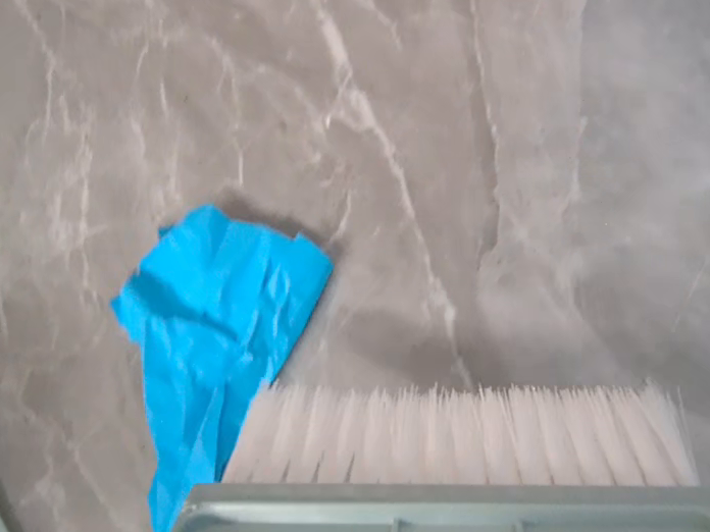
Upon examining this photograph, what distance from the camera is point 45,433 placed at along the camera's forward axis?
22.5cm

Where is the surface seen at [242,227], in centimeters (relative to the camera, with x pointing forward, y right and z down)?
(23.9, -3.5, -1.1)

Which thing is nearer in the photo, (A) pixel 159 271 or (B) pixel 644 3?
(A) pixel 159 271

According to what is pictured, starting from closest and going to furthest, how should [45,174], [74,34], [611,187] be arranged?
[611,187] < [45,174] < [74,34]

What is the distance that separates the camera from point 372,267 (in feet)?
0.769

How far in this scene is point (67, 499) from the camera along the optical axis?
0.217 meters

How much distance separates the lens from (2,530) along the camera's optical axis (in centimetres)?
21.6

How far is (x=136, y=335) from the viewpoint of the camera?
23.0cm

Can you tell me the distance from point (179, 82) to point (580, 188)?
0.488ft

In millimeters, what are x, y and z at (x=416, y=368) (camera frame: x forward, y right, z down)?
(221, 21, 32)

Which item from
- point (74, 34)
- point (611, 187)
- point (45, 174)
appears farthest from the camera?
point (74, 34)

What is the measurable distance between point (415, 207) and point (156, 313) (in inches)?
3.54

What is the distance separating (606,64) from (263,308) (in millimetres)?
152

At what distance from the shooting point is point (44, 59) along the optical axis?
27.5 cm

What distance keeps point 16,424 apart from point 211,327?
0.210 feet

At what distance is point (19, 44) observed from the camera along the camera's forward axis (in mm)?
278

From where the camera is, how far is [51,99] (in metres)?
0.269

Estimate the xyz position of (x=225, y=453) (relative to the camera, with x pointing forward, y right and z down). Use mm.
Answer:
(216, -38, 54)

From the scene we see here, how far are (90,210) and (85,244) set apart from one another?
0.011 meters

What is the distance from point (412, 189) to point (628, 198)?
3.02 inches

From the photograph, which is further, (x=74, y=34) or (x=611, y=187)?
(x=74, y=34)

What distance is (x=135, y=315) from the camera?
0.752ft
